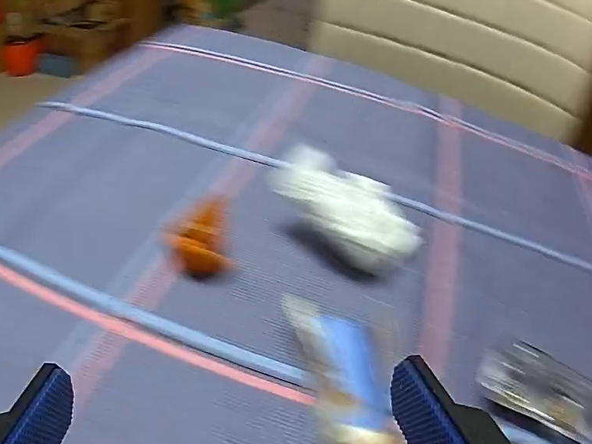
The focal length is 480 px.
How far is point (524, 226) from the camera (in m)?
0.32
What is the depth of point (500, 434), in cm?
7.8
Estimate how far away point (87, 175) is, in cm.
31.6
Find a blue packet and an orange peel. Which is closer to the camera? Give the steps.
Blue packet: at (349, 385), depth ≈ 19.4 cm
Orange peel: at (200, 238), depth ≈ 26.2 cm
Compare the depths: 19.4 < 26.2
Closer to the camera: blue packet
